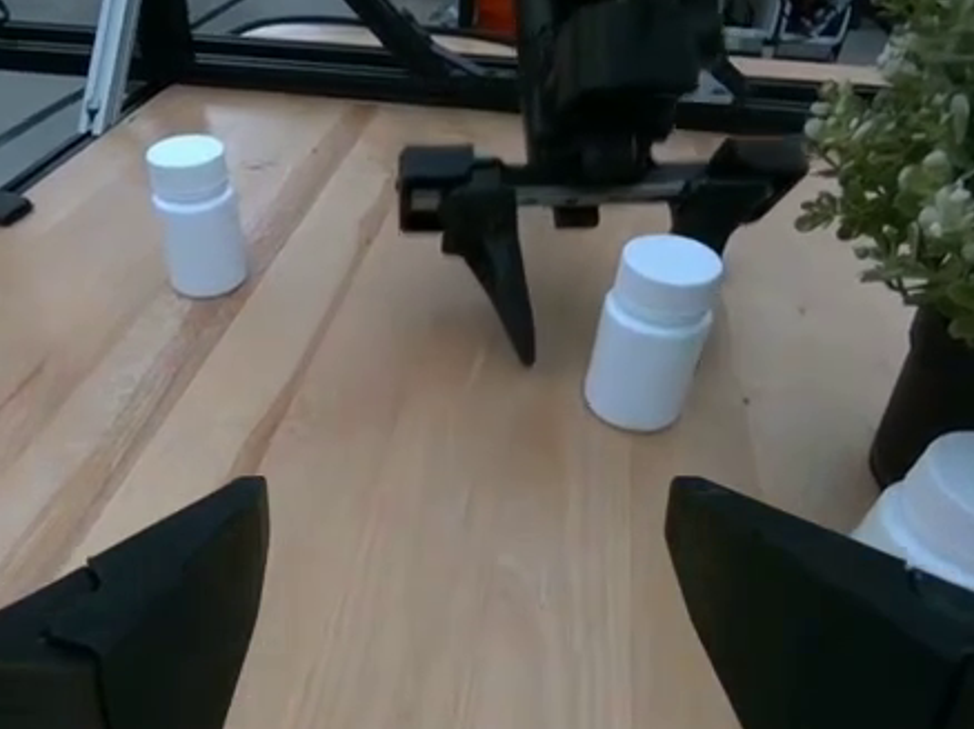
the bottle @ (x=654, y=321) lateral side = Right.
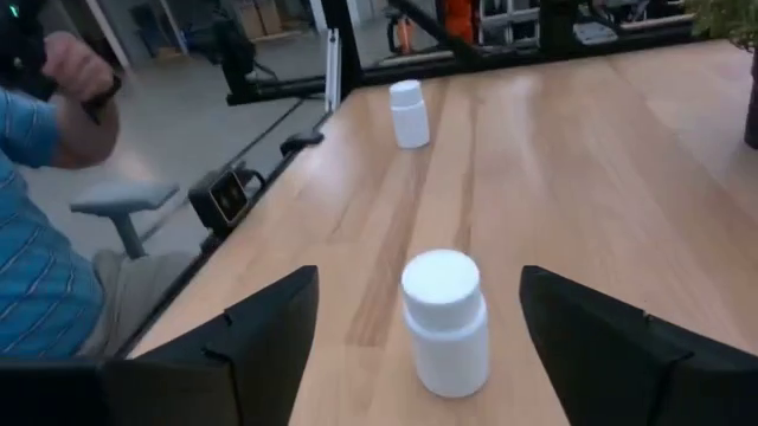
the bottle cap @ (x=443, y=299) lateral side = Right.
